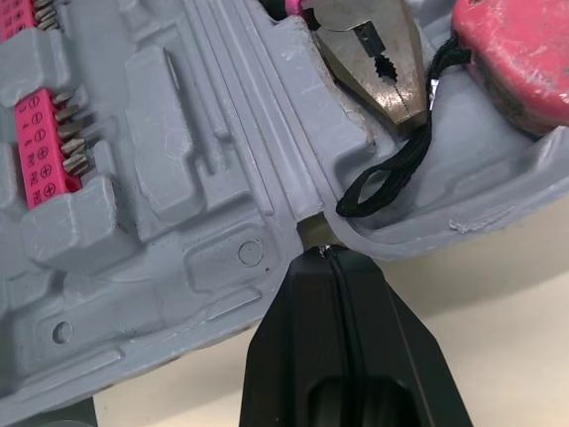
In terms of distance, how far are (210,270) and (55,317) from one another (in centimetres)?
6.2

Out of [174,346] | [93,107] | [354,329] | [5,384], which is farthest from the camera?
[93,107]

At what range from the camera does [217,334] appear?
3.91 inches

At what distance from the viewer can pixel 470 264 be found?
0.112 m

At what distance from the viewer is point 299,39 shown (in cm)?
12.2

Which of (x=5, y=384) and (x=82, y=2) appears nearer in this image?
(x=5, y=384)

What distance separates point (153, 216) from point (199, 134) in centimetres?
3.2

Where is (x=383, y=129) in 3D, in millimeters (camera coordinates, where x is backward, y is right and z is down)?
(-116, 29, -25)

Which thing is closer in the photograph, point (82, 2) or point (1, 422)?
point (1, 422)

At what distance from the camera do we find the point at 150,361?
0.102 meters

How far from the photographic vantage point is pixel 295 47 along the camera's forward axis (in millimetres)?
121

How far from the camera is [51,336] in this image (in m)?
0.133

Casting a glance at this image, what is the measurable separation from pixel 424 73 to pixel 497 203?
4.7 cm

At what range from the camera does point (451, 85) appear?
4.77 inches

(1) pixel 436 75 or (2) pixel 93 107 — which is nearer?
(1) pixel 436 75

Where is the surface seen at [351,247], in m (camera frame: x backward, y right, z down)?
(-0.097, 0.017, 0.008)

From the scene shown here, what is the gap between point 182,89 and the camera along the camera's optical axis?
140 mm

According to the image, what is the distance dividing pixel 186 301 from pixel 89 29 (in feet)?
0.429

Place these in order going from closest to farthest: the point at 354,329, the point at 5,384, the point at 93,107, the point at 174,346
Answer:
1. the point at 354,329
2. the point at 174,346
3. the point at 5,384
4. the point at 93,107

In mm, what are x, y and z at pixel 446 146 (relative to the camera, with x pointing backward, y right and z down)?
(-117, 49, -20)

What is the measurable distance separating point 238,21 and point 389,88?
2.26 inches

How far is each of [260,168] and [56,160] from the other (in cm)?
7.9

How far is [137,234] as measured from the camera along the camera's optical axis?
5.11 inches
